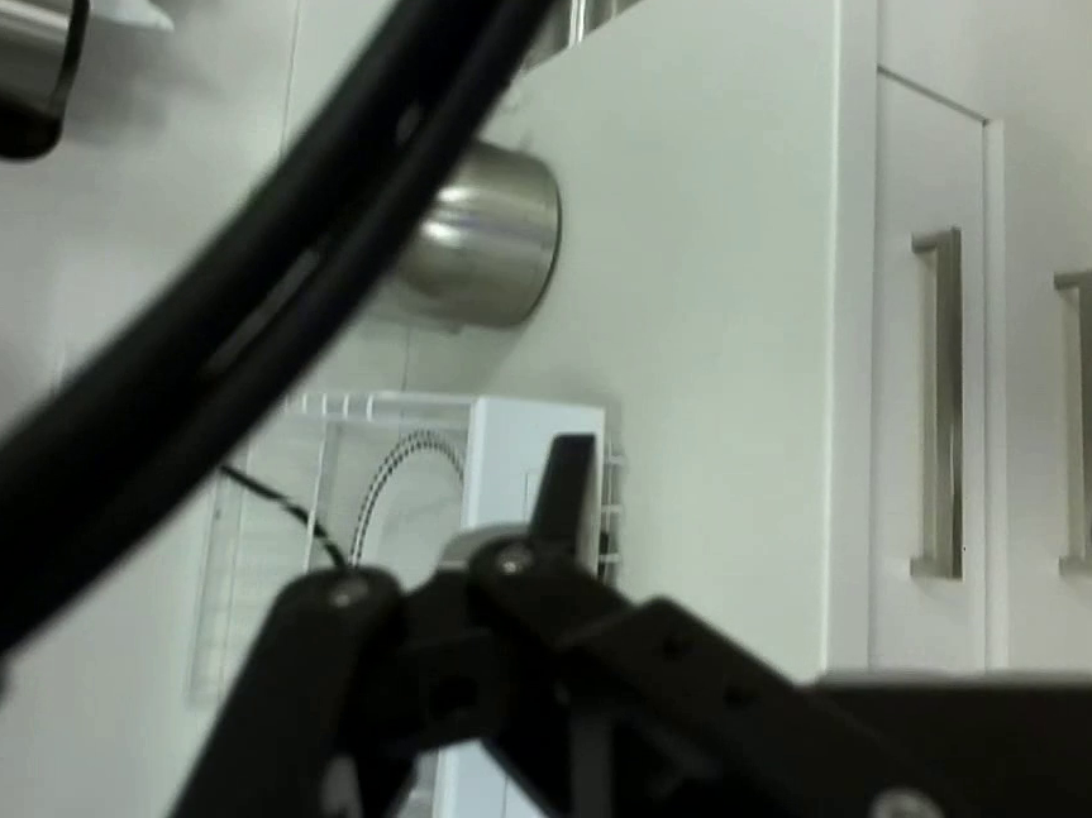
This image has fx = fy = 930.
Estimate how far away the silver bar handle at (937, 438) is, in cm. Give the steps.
Physical size ≈ 23.4 cm
Opposite edges: (937, 233), (937, 578)
Size in pixels = 578 - 233 = 345 px
Distance from the camera = focal length * physical size / size in pixels = 930 * 23.4 / 345 = 63.1 cm
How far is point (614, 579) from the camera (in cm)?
69.0
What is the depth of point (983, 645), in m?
0.651
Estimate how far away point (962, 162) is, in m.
0.689
